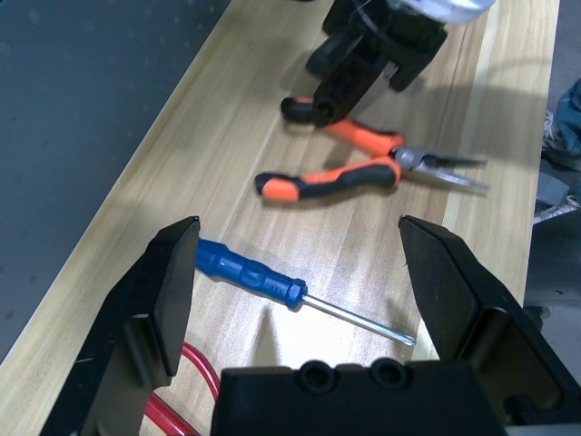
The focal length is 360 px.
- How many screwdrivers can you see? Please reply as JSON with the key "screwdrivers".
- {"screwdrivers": 1}
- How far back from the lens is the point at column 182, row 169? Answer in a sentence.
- That's 0.30 meters.
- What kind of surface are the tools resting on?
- They are resting on a light surface with a wood-grain pattern.
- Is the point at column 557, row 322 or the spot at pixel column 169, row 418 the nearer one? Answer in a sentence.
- The spot at pixel column 169, row 418 is closest.
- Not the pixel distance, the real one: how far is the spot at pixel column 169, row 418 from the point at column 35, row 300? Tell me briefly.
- Looks like 0.13 meters.
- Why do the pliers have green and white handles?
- The pliers' handles are actually orange and black, not green and white.
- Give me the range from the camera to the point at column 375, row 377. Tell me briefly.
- Roughly 0.06 meters.
